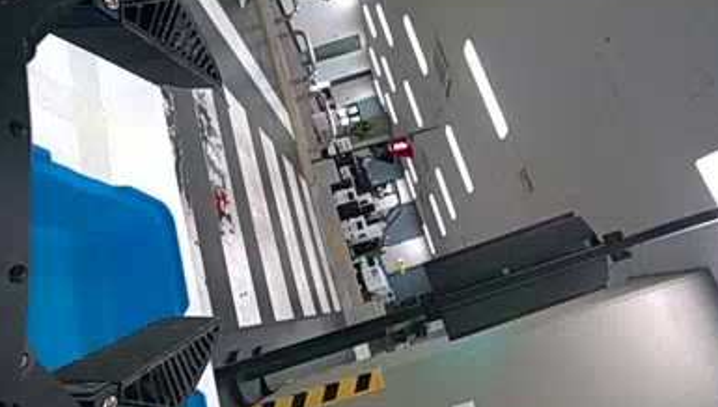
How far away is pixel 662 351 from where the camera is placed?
6.851 ft

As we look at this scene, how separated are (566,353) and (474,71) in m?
3.471

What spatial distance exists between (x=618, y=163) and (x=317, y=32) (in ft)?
22.370

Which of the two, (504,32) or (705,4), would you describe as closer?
(705,4)

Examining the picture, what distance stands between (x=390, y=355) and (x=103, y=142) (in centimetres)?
243.1

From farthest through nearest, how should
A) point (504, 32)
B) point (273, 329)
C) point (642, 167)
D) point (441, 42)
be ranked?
point (441, 42) > point (504, 32) > point (273, 329) > point (642, 167)

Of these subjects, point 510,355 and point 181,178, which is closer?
point 510,355

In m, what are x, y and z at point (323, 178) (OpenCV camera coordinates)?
(-0.639, -0.460, 7.405)

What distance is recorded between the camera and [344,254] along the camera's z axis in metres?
7.503

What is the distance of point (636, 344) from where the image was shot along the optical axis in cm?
211.1

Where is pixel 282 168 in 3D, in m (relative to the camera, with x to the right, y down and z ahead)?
(-0.996, -0.453, 5.332)

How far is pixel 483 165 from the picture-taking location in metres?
5.548

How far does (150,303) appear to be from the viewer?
1.383ft

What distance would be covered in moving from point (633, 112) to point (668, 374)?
149.6 centimetres

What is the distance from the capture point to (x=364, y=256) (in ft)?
32.046

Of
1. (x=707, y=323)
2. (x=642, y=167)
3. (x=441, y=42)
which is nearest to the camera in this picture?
(x=707, y=323)

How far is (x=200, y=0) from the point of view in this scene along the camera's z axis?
3.913 meters

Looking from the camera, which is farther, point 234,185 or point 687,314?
point 234,185

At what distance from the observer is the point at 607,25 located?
2.416 m

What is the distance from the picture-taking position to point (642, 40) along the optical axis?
2.177m

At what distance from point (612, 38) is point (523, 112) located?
4.987 feet

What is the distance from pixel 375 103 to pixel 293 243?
15.629 ft

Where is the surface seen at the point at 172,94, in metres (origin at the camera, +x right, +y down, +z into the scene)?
(-1.203, -0.706, 2.632)
